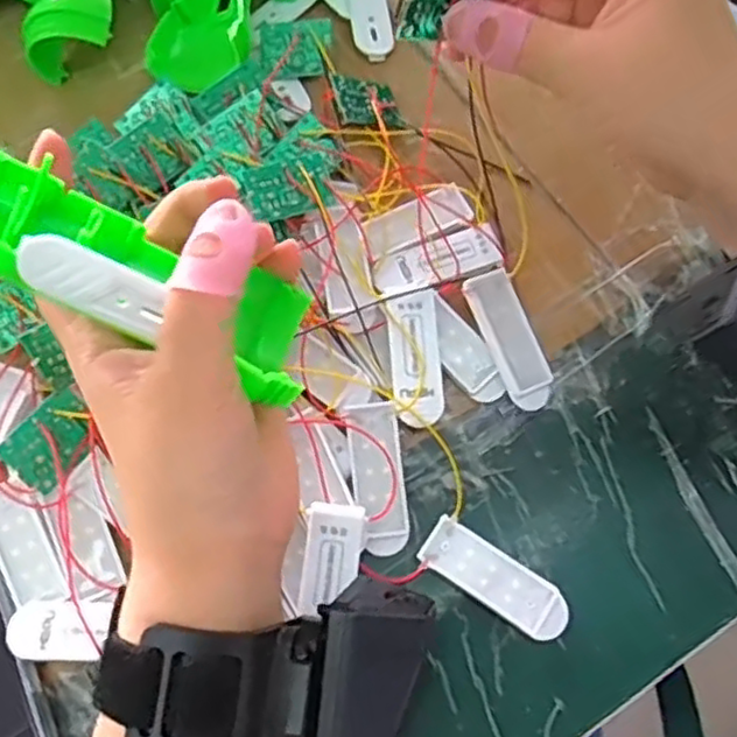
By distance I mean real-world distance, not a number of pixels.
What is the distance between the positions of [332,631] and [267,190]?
0.182 meters

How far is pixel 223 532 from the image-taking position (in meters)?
0.224

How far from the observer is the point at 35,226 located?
0.238 m

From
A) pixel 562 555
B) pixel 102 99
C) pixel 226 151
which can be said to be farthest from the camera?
pixel 102 99

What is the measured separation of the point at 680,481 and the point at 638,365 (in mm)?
50

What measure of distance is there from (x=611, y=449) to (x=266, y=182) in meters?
0.180

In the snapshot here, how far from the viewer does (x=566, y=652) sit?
0.937 ft

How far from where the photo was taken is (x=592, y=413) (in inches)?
12.57

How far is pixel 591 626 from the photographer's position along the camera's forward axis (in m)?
0.289

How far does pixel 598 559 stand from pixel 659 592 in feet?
0.081

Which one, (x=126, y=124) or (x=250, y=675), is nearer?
(x=250, y=675)

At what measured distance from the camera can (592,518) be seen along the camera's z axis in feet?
0.992

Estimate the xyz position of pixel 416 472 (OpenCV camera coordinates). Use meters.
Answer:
(0.020, 0.042, 0.314)

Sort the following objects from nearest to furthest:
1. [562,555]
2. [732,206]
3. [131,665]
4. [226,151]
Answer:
[131,665], [732,206], [562,555], [226,151]

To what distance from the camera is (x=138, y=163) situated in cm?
33.7

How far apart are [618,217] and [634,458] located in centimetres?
10.7

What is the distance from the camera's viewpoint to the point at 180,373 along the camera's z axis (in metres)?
0.210

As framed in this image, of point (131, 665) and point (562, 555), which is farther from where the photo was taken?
point (562, 555)

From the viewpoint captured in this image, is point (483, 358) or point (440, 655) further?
point (483, 358)

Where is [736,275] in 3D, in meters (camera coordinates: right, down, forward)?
(0.115, -0.029, 0.242)

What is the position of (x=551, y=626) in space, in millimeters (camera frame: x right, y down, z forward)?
(68, 96, 287)

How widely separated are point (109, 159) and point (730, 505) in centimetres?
29.1

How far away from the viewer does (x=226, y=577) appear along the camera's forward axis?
226 millimetres
